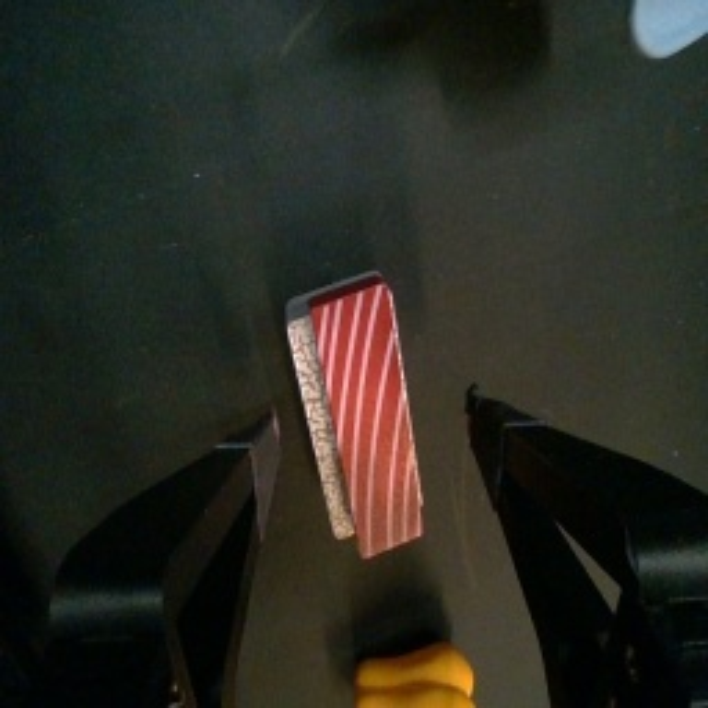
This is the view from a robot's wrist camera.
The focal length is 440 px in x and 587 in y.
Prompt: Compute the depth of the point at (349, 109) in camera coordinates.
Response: 15 centimetres.

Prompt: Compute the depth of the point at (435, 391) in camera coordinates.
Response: 18 centimetres.

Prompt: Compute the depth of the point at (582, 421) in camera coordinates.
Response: 19 centimetres.

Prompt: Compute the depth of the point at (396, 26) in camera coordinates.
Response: 14 centimetres.

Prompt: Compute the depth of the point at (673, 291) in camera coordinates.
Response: 18 centimetres.

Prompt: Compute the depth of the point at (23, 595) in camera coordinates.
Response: 17 centimetres.

